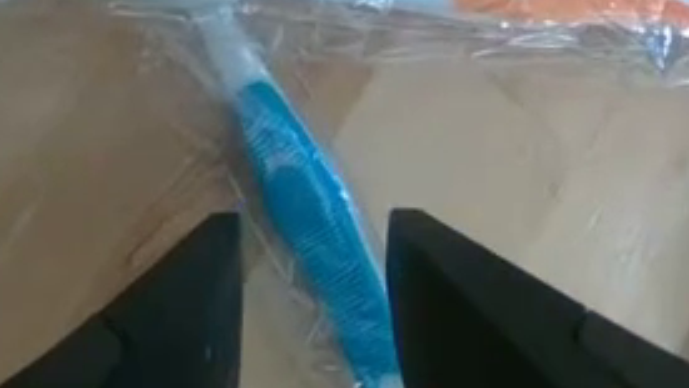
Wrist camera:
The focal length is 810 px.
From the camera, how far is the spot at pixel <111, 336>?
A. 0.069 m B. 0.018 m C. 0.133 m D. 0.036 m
A. 0.069 m
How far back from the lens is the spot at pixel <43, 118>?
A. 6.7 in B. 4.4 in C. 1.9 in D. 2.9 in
B. 4.4 in
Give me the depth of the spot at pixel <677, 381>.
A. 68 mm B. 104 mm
A. 68 mm
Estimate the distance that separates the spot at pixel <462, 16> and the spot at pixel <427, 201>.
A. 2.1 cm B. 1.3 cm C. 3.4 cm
C. 3.4 cm
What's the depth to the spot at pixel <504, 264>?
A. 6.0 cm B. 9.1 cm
B. 9.1 cm
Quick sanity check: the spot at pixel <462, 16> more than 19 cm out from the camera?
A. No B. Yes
A. No
